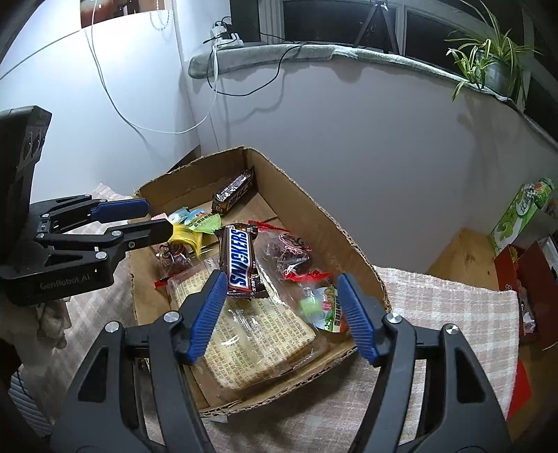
[INFO] the open cardboard box at pixel (x=314, y=209) depth from viewpoint: 19 centimetres
[INFO] depth to the flat biscuit pack at pixel (x=258, y=335): 14 centimetres
[INFO] closer to camera (the surface at (x=320, y=350) vs the plaid cloth at pixel (x=453, y=307)): The surface at (x=320, y=350)
[INFO] the surface at (x=333, y=275) camera distance: 19 centimetres
